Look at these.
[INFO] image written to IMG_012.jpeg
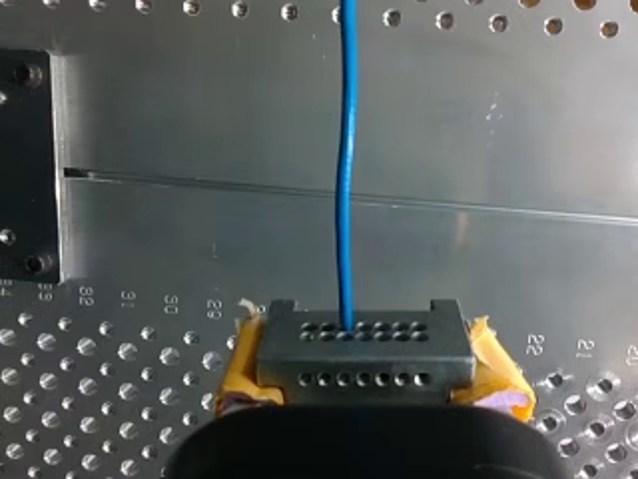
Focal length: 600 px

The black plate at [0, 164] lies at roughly 27.1 cm from the camera.
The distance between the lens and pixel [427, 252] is 24.8 cm.
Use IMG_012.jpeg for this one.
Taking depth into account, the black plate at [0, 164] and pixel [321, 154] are 14.1 cm apart.
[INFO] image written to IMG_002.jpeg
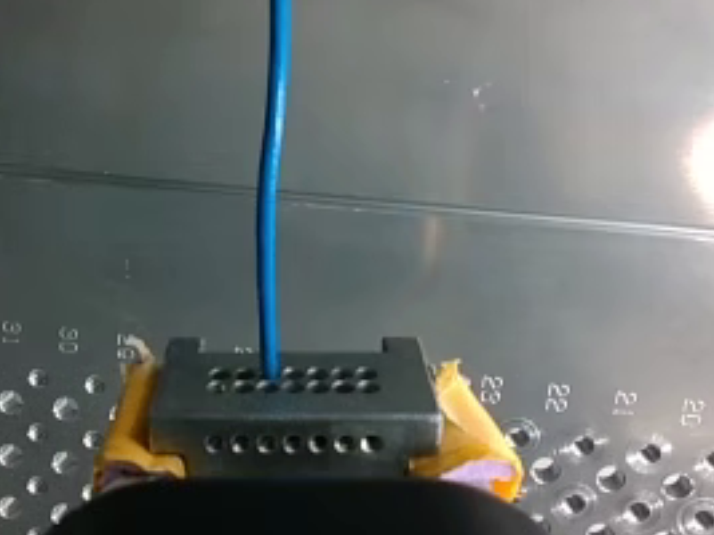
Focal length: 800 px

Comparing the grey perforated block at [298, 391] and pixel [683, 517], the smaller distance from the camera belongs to the grey perforated block at [298, 391].
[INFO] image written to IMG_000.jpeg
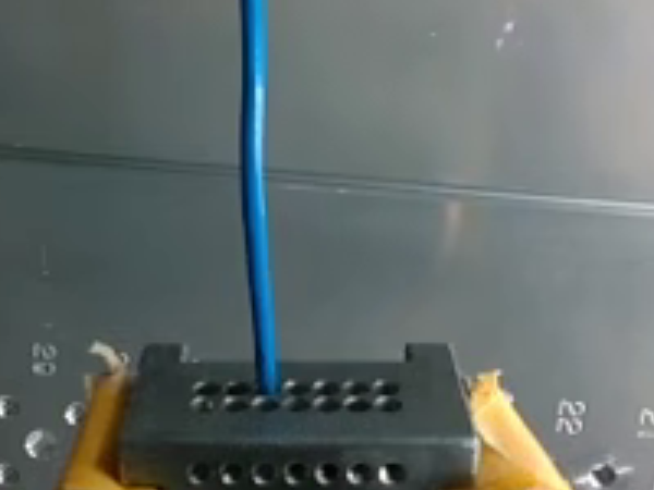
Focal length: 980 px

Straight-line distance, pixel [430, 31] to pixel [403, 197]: 4.1 cm.
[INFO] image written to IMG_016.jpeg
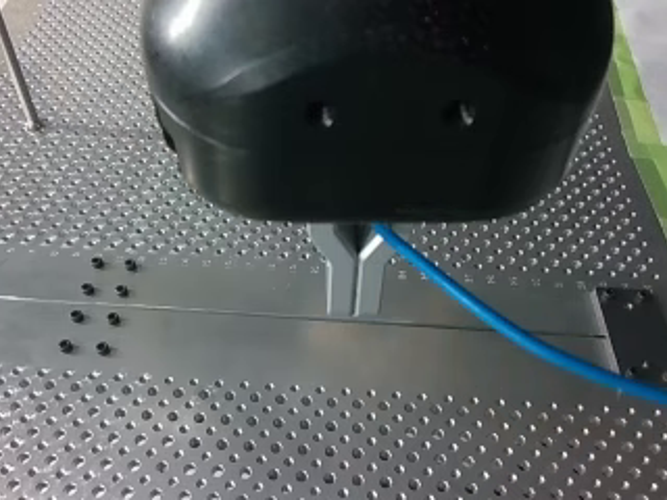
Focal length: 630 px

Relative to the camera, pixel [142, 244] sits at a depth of 58.6 cm.
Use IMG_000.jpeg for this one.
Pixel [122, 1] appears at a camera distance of 24.3 cm.
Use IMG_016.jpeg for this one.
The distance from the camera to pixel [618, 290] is 57.4 cm.
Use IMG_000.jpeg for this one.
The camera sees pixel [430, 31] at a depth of 23.9 cm.
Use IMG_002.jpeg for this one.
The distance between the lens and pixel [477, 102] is 24.1 cm.
